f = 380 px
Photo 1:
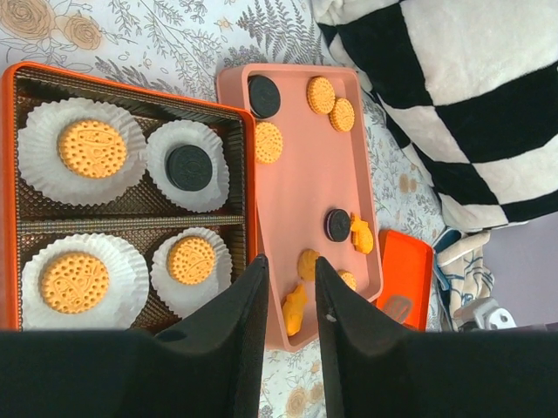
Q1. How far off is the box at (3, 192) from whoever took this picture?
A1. 244 millimeters

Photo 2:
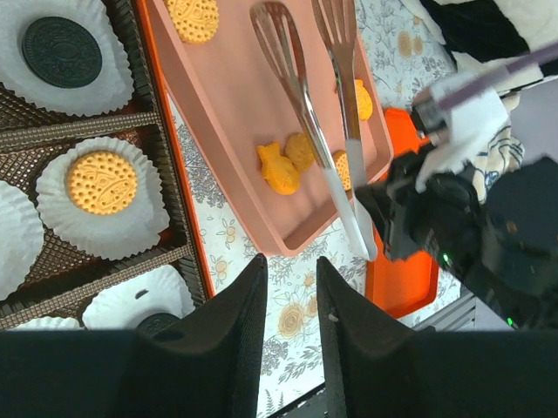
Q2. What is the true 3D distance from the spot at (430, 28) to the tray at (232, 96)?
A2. 418 millimeters

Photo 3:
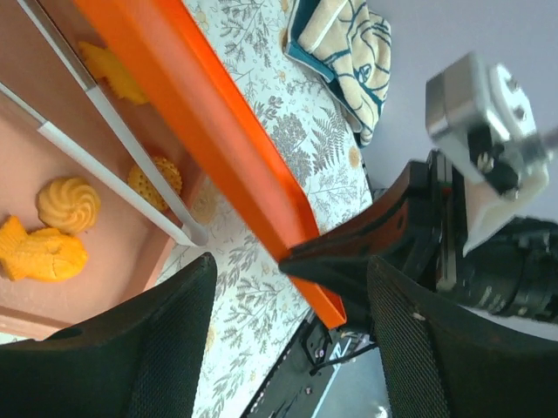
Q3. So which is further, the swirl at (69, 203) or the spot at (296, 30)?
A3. the spot at (296, 30)

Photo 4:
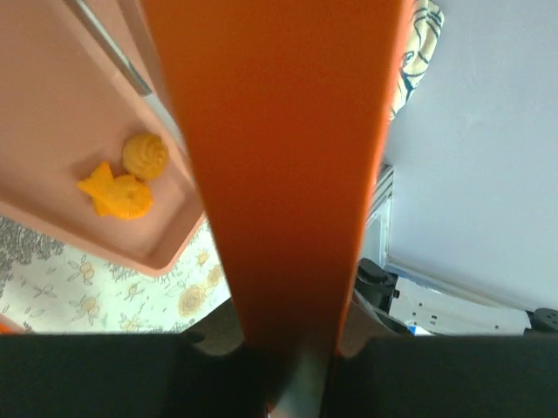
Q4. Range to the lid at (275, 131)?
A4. 40 millimeters

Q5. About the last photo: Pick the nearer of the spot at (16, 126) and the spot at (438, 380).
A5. the spot at (438, 380)

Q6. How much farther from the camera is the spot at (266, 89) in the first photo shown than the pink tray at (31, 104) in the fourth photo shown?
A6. 174 millimeters

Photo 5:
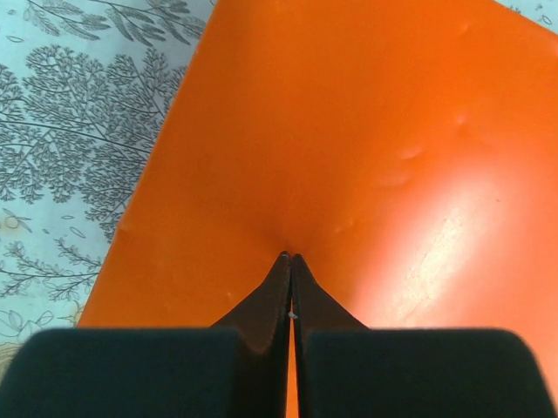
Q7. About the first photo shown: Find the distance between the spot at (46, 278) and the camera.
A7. 286 millimeters

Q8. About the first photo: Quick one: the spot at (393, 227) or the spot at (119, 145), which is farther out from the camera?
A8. the spot at (393, 227)

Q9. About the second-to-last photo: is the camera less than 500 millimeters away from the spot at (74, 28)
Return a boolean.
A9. true

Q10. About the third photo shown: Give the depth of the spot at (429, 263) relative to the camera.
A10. 184 millimeters

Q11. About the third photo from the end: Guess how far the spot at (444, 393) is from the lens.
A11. 72 millimeters

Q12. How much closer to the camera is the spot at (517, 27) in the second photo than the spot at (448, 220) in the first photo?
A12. 338 millimeters

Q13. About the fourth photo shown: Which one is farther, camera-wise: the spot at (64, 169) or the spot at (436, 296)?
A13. the spot at (436, 296)

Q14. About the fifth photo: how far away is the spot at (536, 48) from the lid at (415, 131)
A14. 75 millimeters

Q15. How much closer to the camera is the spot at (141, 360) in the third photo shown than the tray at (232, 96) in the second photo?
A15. 271 millimeters

